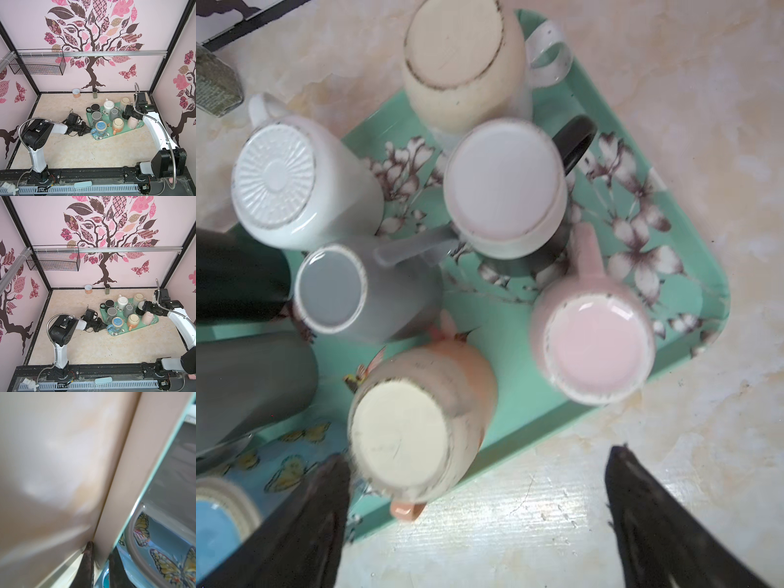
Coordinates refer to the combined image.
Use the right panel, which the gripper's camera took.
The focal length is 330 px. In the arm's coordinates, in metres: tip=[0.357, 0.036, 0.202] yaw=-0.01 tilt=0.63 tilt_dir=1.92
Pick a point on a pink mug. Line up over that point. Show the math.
Pink mug: pixel (594, 345)
Spot straight below the gripper: (527, 370)
Gap right in the picture ≈ 0.041 m
Gap up in the picture ≈ 0.028 m
Picture right, in the arm's axes = (cos(yaw), sin(yaw)) = (cos(-0.01), sin(-0.01)) = (1.000, -0.010)
Picture up, in the arm's axes = (-sin(yaw), cos(yaw)) = (0.010, 1.000)
Move = gap right × picture right + gap up × picture up = 0.041 × (1.000, -0.010) + 0.028 × (0.010, 1.000) = (0.041, 0.028) m
New position = tip + move = (0.357, 0.036) + (0.041, 0.028) = (0.398, 0.064) m
Length of the move = √(0.041² + 0.028²) = 0.050 m
Lined up to begin with (within 0.02 m)? 0.050 ≥ 0.02, so no
